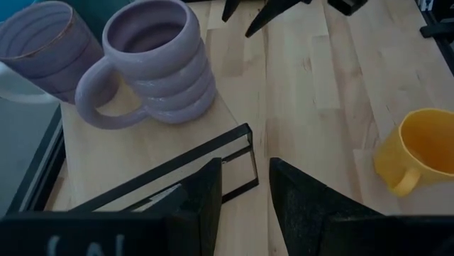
Which side of the lavender mug at pixel x=179, y=96 is the inner side, facing the orange mug at pixel x=413, y=158, in the image, left or right?
Right

Name the side of the lavender mug at pixel x=179, y=96 where the orange mug at pixel x=413, y=158 is, left or right.
Right

